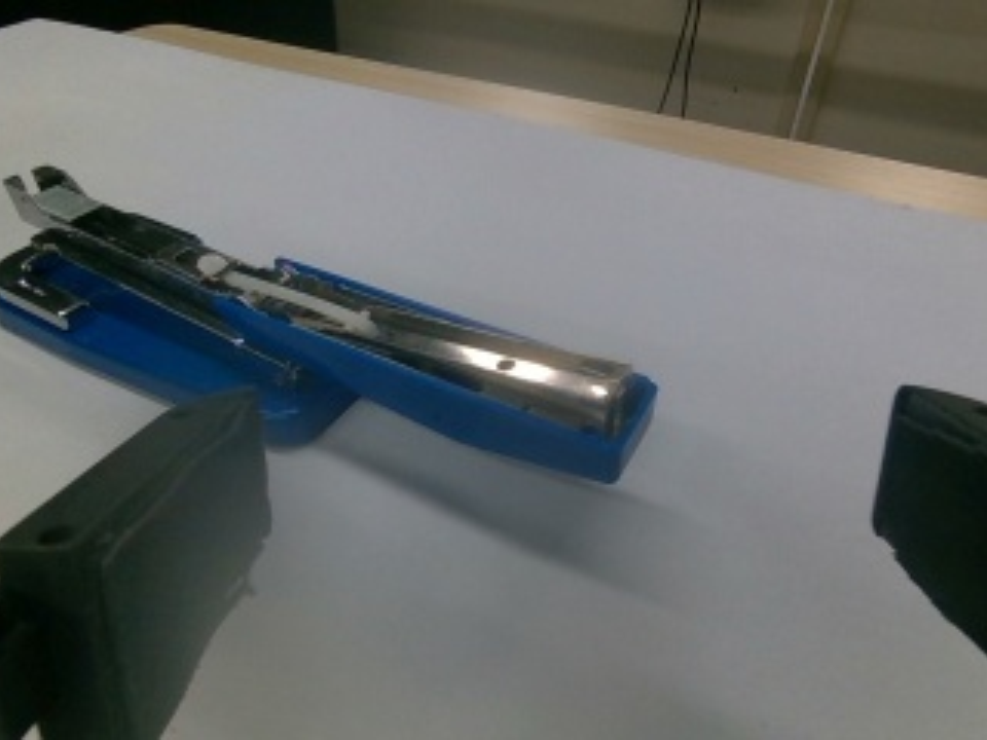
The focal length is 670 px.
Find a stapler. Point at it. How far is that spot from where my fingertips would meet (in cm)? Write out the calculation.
Where the fingertips would meet: at (564, 408), depth ≈ 11.2 cm
Stapler: at (322, 331), depth ≈ 16.5 cm
Forward = object depth − fingertip depth = 16.5 − 11.2 = 5.3 cm
Right of the fingertips ≈ -5.5 cm
Down from the fingertips ≈ -1.6 cm
Total distance = √(forward² + right² + down²) = √(5.3² + (-5.5)² + (-1.6)²) = 7.8 cm
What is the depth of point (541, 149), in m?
0.321
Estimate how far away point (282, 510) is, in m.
0.163
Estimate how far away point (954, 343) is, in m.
0.211
